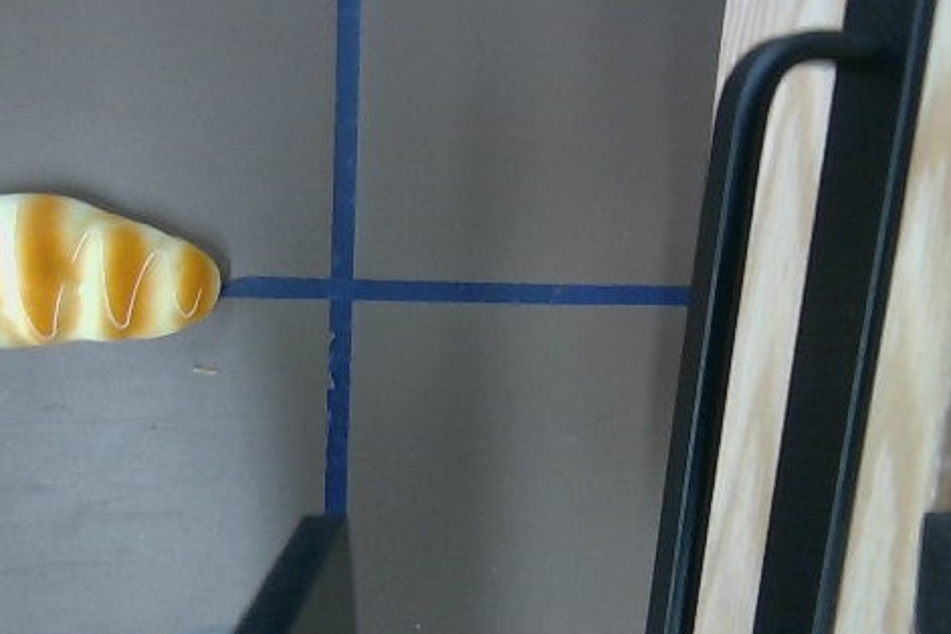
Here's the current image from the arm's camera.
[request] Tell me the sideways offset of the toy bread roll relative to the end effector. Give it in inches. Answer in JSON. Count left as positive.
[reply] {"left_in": 8.0}
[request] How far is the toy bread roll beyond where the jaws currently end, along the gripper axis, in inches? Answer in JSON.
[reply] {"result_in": 6.4}
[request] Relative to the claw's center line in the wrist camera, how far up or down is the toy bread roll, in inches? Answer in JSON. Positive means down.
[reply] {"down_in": -0.7}
